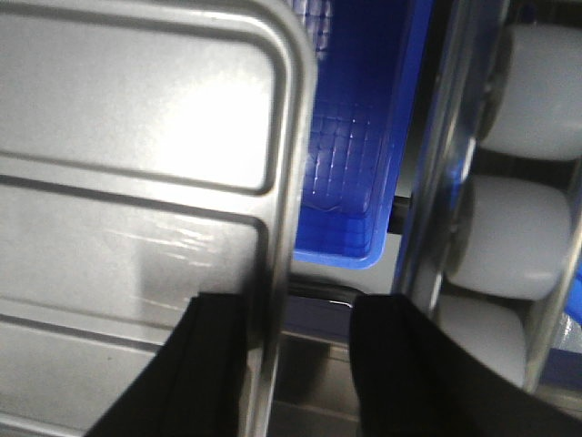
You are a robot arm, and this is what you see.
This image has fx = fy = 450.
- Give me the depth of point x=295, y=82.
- 0.098 meters
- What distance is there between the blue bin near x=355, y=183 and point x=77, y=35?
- 0.538 meters
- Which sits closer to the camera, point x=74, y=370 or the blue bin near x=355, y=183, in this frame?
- point x=74, y=370
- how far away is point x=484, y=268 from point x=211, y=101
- 0.077 meters
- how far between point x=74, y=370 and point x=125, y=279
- 0.051 meters
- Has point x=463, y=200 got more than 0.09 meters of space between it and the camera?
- yes
